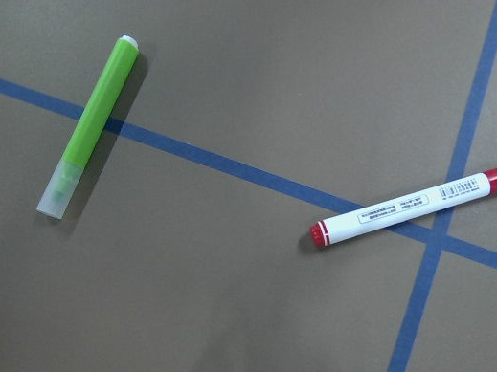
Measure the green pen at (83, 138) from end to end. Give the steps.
Physical span ~ 13.1 cm
Opposite edges: (48, 214), (131, 38)
Span in the image = sqrt((131 - 48)**2 + (214 - 38)**2) = 195 px
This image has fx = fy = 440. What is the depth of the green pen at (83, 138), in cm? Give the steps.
Distance from the camera = focal length * physical span / span in the image = 440 * 13.1 / 195 = 29.6 cm
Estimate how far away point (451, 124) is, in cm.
29.9
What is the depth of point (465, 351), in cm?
26.4
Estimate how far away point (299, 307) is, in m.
0.271
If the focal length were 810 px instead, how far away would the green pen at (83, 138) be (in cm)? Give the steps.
Distance from the camera = focal length * physical span / span in the image = 810 * 13.1 / 195 = 54.4 cm
